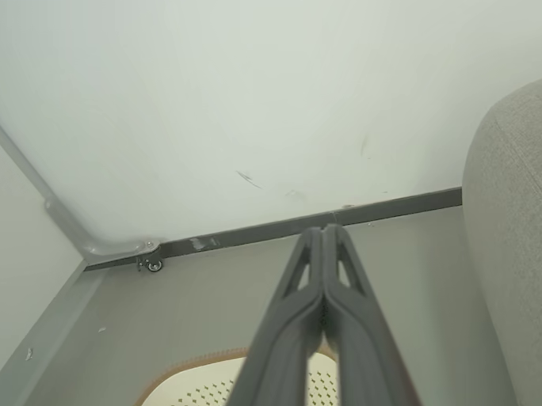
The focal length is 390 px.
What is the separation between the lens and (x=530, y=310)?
28.4cm

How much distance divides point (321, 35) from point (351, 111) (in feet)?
0.477

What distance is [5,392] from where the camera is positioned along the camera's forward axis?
77.5cm

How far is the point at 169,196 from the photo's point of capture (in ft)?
3.062

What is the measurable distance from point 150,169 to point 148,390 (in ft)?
1.659

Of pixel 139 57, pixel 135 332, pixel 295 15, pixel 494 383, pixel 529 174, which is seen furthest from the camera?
pixel 135 332

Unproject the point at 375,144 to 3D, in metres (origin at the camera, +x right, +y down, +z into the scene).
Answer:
(0.207, -0.115, 0.766)

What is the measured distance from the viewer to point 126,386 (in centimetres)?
73.6

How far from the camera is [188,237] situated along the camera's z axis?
0.998m

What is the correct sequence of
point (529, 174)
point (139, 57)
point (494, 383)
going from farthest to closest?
point (139, 57) > point (494, 383) > point (529, 174)

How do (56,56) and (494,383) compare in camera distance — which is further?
(56,56)

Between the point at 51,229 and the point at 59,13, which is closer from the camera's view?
the point at 59,13

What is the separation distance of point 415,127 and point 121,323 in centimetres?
75.5

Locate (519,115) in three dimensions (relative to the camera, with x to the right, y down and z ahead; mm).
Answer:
(252, -90, 383)

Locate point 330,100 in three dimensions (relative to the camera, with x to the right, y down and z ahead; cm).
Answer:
(11.0, -19.1, 73.2)

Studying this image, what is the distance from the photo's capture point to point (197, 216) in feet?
3.132

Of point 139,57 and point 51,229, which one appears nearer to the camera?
point 139,57

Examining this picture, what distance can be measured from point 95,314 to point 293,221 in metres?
0.525

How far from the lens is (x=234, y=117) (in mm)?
787

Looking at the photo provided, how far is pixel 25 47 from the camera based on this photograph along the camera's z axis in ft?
2.560

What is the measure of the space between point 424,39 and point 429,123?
0.153m

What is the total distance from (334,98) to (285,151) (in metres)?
0.149

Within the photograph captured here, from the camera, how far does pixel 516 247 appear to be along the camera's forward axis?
317 mm
